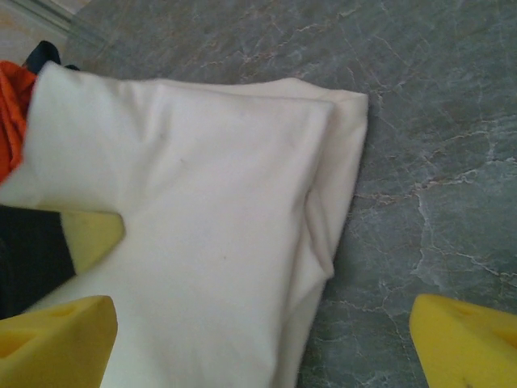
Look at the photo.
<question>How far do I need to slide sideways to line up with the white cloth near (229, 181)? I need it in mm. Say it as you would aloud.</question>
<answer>twenty-two millimetres left</answer>
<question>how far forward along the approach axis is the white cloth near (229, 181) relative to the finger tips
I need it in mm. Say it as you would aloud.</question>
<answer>one hundred seventeen millimetres</answer>
